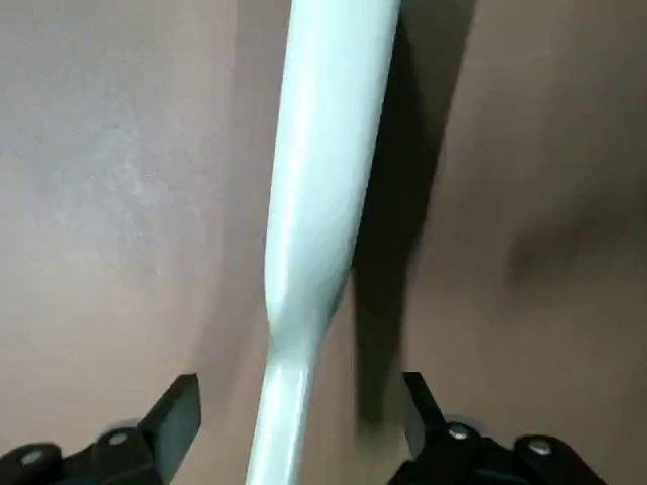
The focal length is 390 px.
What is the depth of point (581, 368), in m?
0.23
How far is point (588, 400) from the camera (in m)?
0.23
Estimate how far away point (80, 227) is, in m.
0.23
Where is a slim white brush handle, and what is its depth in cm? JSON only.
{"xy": [324, 181], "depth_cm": 14.0}
